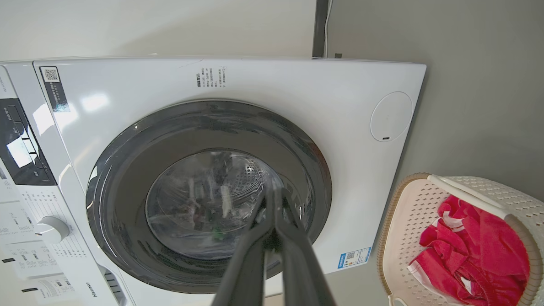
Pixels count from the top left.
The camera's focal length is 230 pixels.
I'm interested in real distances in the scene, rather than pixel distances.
Give an estimate of the distance between the spot at pixel (111, 231) and the spot at pixel (204, 24). A rough figure will do.

593 mm

Give an estimate of the distance between the spot at pixel (411, 94) and the spot at pixel (454, 111). A rough figure will do.

85 mm

Give an estimate of the distance between the spot at pixel (68, 212) and the spot at pixel (331, 199). A rough figure will do.

532 mm

Depth-wise, the spot at pixel (68, 212) or the spot at pixel (204, 24): which comes first?

the spot at pixel (68, 212)

whats closer to the camera the spot at pixel (423, 77) or the spot at pixel (111, 231)

the spot at pixel (111, 231)

